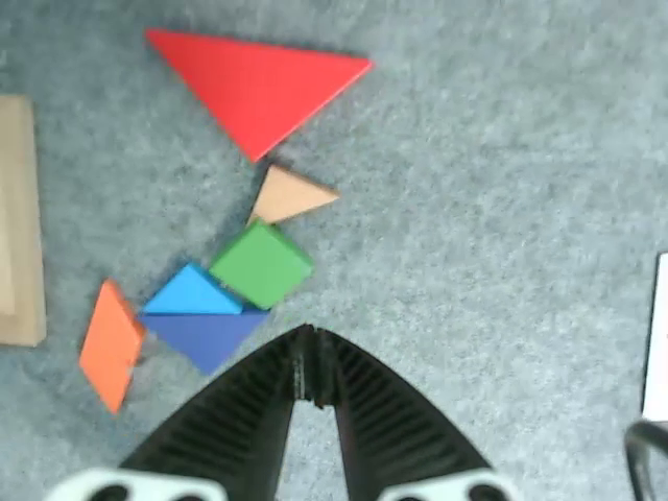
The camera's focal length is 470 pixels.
(1) Estimate depth: the dark blue triangle at [203, 335]. Measure in mm. Use a full sentence.
Solution: From where the picture was taken, the dark blue triangle at [203, 335] is about 235 millimeters away.
(2) Kindly provide the distance between the light blue triangle at [190, 295] and the large red triangle at [256, 78]. Measure in mm. Use a full sentence.
Solution: The 3D distance between the light blue triangle at [190, 295] and the large red triangle at [256, 78] comes to 105 millimeters.
(3) Tell me how far it is between the surface at [304, 58] and the orange parallelogram at [112, 342]. Measure in mm. Use a full sentence.
Solution: From the surface at [304, 58] to the orange parallelogram at [112, 342] it is 164 millimeters.
